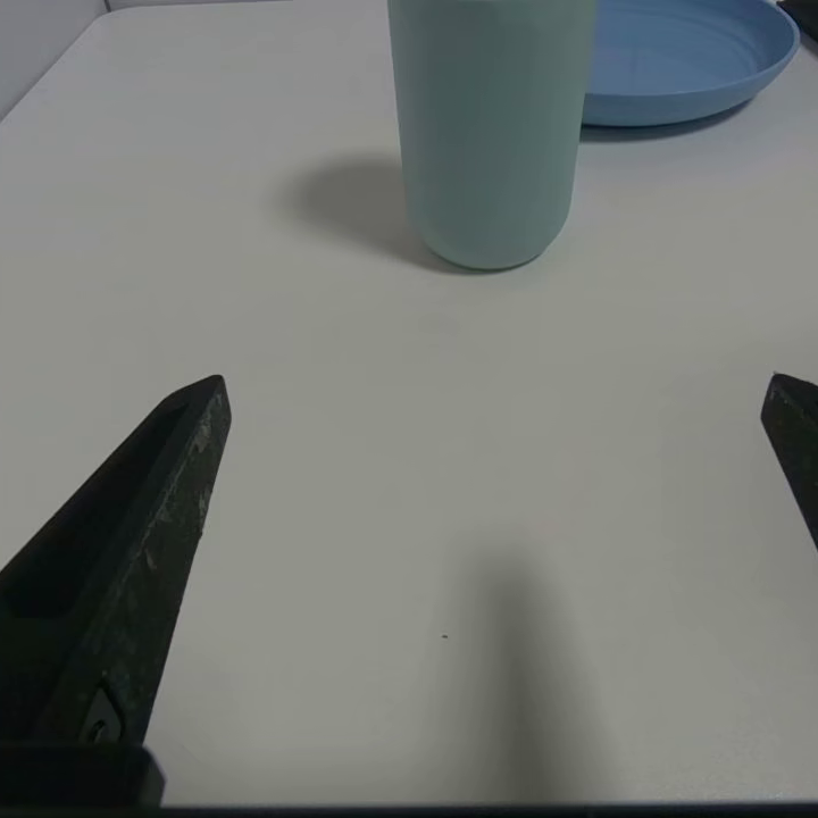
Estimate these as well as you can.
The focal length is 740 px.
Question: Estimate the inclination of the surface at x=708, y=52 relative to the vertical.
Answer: about 85°

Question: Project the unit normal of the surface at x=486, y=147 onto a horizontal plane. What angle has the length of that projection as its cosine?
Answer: about 4°

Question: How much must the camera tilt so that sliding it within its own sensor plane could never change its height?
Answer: about 45°

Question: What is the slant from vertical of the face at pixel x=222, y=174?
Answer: about 90°

